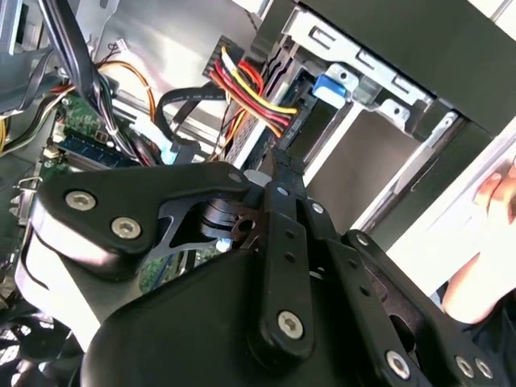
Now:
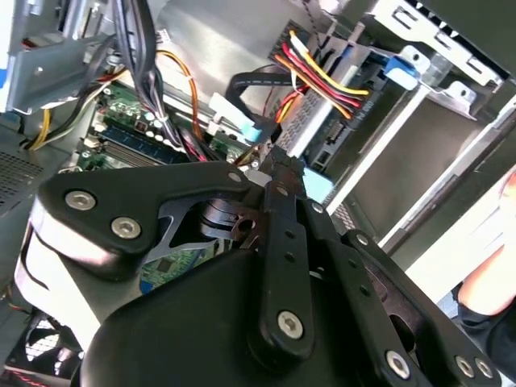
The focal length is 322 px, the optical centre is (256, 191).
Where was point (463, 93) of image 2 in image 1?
[396, 111]
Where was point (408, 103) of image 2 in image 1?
[343, 119]
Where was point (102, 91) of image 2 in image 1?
[60, 101]
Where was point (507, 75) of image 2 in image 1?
[435, 95]
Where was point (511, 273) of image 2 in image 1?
[487, 280]
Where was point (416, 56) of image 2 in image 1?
[343, 75]
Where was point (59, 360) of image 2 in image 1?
[18, 372]
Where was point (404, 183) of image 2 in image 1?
[357, 197]
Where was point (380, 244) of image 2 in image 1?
hidden
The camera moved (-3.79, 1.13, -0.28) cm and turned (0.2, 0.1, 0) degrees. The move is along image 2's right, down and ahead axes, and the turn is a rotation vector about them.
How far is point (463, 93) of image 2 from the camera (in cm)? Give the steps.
Match in image 1: (396, 111)
Lens distortion: small
Corrected for the turn = (396, 111) rotated by (-0.2, -0.1, 0) degrees = (395, 112)
Parallax in x = 395 - 463 = -68 px
Pixels from centre = 395 - 256 = 139 px
Depth = (focal length × move right - pixels from centre × move ahead) / parallax = (322 × (-3.79) - 139 × (-0.28)) / (-68) = (-1220.38 - (-38.92)) / (-68) = -1181.46 / (-68) = 17.4 cm
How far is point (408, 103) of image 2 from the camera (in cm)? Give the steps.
Match in image 1: (343, 119)
Lens distortion: small
Corrected for the turn = (343, 119) rotated by (-0.2, -0.1, 0) degrees = (342, 120)
Parallax in x = 342 - 408 = -66 px
Pixels from centre = 342 - 256 = 86 px
Depth = (focal length × move right - pixels from centre × move ahead) / parallax = (322 × (-3.79) - 86 × (-0.28)) / (-66) = (-1220.38 - (-24.08)) / (-66) = -1196.3 / (-66) = 18.1 cm
